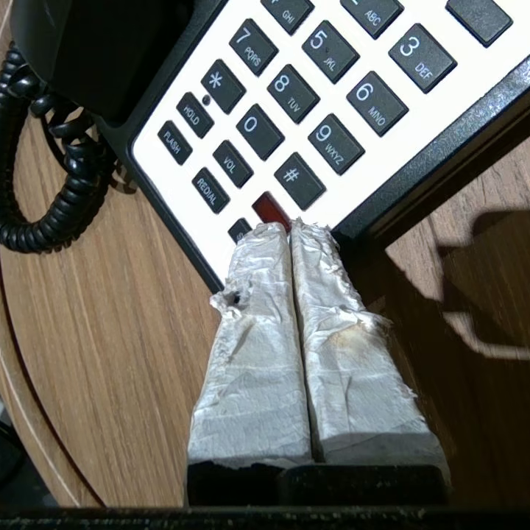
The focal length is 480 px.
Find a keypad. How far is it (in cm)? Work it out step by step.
Pixel: (304, 110)
Endpoints: (276, 75), (309, 112)
Apparent size = √((309 − 276)² + (112 − 75)²) = 50 px
Actual size ≈ 1.5 cm
Distance = focal length × actual size / apparent size = 480 × 1.5 / 50 = 14.4 cm
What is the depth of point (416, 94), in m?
0.12
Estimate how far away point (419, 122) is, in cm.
12.1
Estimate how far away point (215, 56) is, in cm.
15.1
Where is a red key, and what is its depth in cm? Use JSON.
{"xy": [269, 210], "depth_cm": 14.9}
